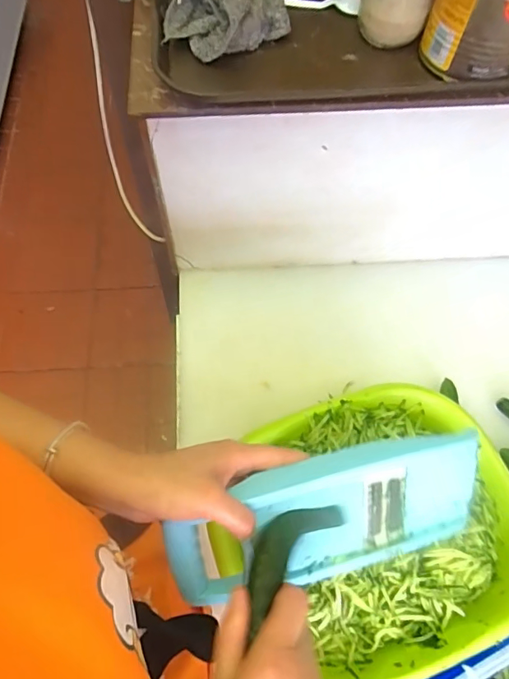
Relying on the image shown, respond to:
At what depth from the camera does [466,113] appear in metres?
0.530

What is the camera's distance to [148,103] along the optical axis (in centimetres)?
46.6

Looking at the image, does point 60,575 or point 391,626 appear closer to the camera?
point 60,575

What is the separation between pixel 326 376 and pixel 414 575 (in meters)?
0.282

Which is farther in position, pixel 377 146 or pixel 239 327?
pixel 239 327

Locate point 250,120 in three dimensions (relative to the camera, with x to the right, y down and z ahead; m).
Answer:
(-0.005, -0.222, 0.485)

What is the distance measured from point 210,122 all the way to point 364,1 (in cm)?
18.4

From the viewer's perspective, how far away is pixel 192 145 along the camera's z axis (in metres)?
0.541

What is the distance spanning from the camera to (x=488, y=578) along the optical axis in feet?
1.603

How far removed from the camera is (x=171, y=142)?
1.767ft

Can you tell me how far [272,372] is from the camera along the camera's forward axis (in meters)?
0.672

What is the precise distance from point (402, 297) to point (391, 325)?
0.049 m

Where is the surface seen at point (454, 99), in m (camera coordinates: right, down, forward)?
(0.192, -0.232, 0.472)

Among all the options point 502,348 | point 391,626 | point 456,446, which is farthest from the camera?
point 502,348

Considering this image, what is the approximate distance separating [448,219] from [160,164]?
0.403 meters

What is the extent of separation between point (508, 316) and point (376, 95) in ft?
1.287

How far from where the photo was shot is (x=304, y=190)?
2.053 feet

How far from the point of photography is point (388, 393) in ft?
1.835

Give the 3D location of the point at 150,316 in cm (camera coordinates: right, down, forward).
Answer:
(-34.3, -7.7, 153.6)

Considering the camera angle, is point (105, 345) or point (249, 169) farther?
point (105, 345)

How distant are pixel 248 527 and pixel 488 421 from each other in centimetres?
43.7

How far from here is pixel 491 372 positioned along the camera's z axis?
667 millimetres

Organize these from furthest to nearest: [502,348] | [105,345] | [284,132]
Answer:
[105,345] → [502,348] → [284,132]
